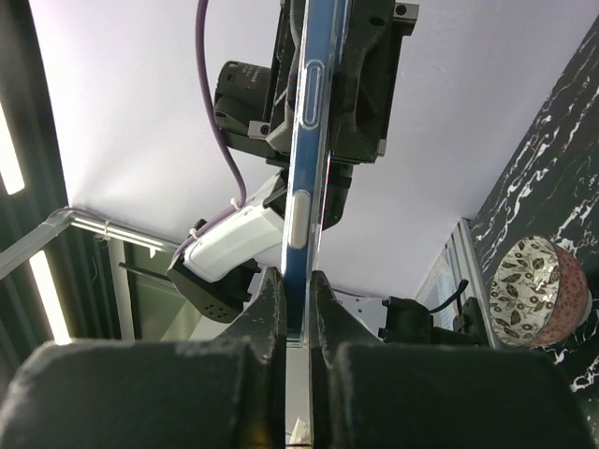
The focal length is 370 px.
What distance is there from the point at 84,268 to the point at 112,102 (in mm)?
3007

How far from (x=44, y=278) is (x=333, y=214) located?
299.4cm

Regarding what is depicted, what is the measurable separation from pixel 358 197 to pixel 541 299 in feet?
1.387

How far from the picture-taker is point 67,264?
9.922ft

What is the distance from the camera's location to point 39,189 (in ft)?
7.602

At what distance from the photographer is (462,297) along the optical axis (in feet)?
2.083

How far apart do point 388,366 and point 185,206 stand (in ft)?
2.963

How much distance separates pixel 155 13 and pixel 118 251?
122.44 inches

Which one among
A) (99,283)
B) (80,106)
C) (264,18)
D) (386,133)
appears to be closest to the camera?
(386,133)

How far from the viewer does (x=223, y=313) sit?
50.8 centimetres

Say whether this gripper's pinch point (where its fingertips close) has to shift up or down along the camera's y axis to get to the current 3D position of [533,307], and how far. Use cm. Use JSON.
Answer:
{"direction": "down", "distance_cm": 6.9}

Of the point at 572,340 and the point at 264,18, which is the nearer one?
the point at 572,340

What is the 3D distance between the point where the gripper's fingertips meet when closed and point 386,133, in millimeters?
109

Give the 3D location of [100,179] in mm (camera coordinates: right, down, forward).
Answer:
(-498, -121, 894)

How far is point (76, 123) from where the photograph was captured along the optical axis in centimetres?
81.6

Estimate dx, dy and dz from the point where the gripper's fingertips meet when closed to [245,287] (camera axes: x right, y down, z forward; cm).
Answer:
(-7.9, 6.4, 36.9)

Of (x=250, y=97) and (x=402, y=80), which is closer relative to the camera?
(x=250, y=97)

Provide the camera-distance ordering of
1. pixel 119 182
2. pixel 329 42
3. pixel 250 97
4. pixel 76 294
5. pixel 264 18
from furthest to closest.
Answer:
pixel 76 294 > pixel 119 182 > pixel 264 18 > pixel 250 97 > pixel 329 42

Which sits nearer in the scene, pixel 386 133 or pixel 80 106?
pixel 386 133

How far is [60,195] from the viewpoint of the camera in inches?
99.09

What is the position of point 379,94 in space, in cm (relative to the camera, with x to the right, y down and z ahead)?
(4.1, -7.2, 19.5)

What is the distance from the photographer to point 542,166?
0.504 m

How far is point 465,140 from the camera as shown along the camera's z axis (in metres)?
0.653

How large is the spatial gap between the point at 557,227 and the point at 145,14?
729mm

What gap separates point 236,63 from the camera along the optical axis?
0.287 m

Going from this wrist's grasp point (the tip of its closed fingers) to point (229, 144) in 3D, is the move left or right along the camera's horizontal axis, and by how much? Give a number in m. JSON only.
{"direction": "left", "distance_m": 0.063}

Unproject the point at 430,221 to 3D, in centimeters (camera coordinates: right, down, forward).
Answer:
(26.7, -1.5, 76.6)
